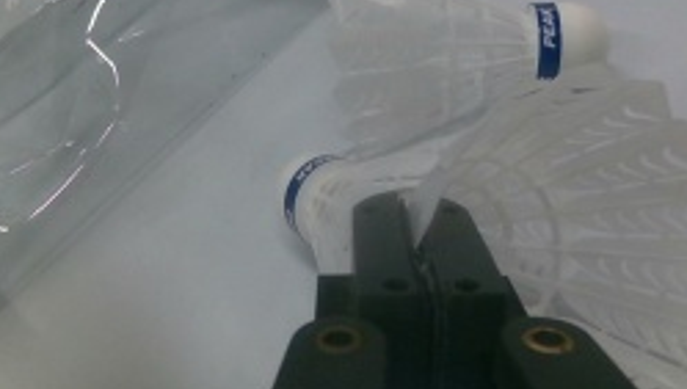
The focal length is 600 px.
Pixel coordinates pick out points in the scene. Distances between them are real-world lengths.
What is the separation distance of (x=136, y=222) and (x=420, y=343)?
0.532 ft

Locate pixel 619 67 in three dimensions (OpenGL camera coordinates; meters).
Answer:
(0.084, 0.038, -0.181)

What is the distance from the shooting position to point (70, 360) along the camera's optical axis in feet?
0.613

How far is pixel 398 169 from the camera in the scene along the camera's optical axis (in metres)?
0.134

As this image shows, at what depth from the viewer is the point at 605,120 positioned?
0.123m

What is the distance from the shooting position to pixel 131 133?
251 millimetres

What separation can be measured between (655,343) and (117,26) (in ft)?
0.977

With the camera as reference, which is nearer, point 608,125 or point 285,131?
point 608,125

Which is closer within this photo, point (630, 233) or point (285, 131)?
point (630, 233)

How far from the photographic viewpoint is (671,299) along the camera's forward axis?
106 millimetres

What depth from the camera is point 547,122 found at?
0.127 meters

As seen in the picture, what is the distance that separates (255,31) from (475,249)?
0.204m

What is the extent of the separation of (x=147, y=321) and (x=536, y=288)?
0.401 ft

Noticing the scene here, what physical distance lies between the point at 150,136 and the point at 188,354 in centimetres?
10.6

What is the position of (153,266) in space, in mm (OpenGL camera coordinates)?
(-63, -24, -199)

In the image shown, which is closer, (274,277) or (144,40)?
(274,277)

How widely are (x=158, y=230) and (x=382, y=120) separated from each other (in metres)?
0.091

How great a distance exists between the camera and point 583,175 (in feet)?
0.394

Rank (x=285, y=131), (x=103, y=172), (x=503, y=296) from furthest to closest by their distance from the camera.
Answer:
(x=103, y=172), (x=285, y=131), (x=503, y=296)

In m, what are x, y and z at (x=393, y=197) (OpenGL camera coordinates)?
(0.010, -0.001, -0.116)

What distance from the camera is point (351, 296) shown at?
8.3 centimetres

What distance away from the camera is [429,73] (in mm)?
166

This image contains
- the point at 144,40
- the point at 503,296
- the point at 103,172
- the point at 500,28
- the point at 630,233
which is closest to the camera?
the point at 503,296
